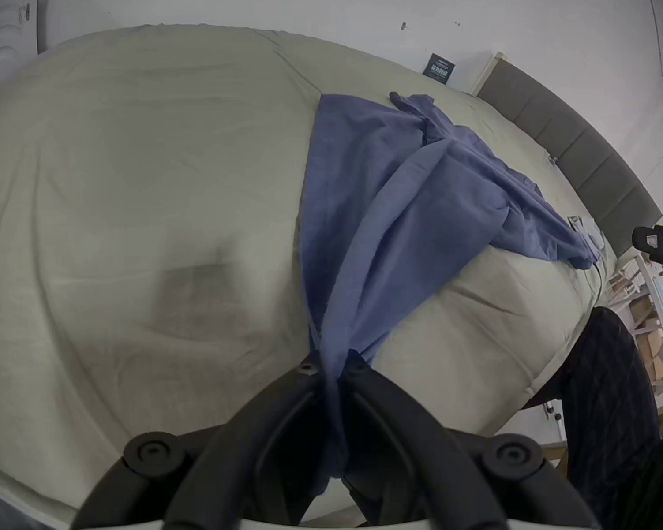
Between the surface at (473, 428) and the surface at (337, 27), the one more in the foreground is the surface at (473, 428).
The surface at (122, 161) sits 16.9 cm from the camera.
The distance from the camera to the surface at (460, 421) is 14.0 cm.
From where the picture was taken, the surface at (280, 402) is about 7.0 cm away.
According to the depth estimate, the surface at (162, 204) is 16.3 cm from the camera.
